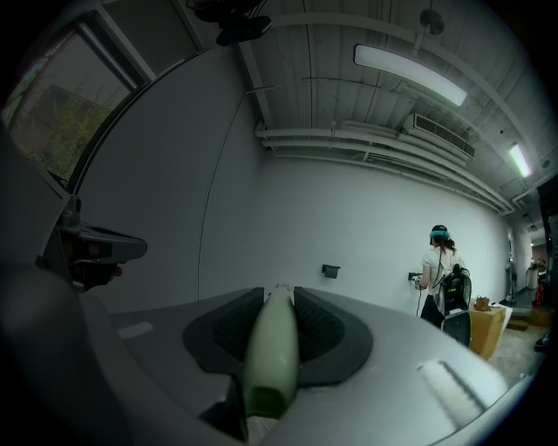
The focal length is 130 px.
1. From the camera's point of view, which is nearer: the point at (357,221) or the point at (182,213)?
the point at (182,213)
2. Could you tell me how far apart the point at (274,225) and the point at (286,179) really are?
~0.67 m
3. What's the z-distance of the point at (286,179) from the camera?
~1.75 m
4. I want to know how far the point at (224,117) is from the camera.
~0.91 m
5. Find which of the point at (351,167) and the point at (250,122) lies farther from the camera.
the point at (351,167)
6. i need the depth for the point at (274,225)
~1.60 m
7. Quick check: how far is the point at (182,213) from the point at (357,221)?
~1.72 m
